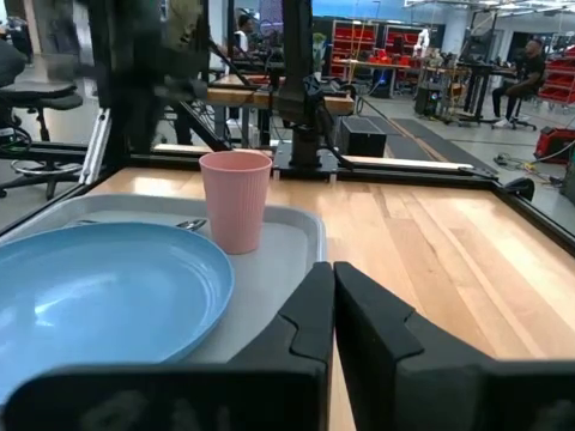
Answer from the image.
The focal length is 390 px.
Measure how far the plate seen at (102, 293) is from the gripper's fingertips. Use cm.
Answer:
32.9 centimetres
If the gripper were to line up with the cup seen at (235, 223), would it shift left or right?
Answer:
Left
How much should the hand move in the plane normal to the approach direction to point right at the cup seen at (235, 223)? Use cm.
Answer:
Left 8.8 centimetres, down 11.0 centimetres
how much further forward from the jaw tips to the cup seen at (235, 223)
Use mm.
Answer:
311 millimetres
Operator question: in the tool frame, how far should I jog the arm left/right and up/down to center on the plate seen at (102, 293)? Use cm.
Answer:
Left 20.2 centimetres, down 14.4 centimetres
